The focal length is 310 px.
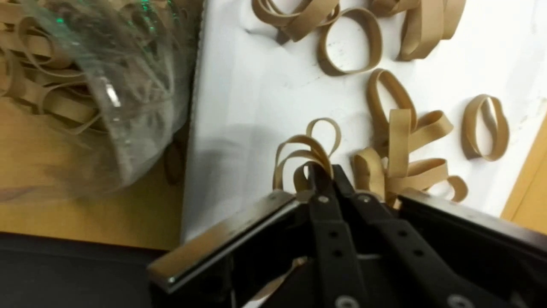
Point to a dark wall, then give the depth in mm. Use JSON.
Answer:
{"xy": [77, 273], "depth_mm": 414}

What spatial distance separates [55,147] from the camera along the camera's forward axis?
0.366 meters

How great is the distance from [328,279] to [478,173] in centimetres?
24.8

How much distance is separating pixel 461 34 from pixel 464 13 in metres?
0.014

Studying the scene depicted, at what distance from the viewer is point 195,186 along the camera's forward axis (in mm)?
234

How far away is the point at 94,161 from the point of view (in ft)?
1.237

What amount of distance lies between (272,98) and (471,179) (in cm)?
18.5

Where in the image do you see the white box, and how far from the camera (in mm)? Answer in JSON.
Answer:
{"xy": [239, 85], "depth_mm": 216}

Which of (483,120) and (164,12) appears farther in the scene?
(483,120)

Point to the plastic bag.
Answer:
(128,115)

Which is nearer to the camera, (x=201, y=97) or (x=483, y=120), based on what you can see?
(x=201, y=97)

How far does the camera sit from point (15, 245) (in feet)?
1.315

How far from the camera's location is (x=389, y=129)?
217 millimetres

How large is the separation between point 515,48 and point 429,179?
117 mm

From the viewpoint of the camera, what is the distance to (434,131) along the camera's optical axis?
0.225m

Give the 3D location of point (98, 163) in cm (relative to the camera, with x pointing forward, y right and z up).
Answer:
(37.8, -21.0, -1.1)

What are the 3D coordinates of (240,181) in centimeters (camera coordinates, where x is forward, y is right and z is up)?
(23.9, -2.5, -2.1)

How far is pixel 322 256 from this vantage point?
0.086 meters

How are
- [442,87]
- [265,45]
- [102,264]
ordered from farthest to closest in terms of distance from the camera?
[102,264]
[442,87]
[265,45]

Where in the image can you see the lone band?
[470, 126]

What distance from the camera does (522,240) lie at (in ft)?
0.315
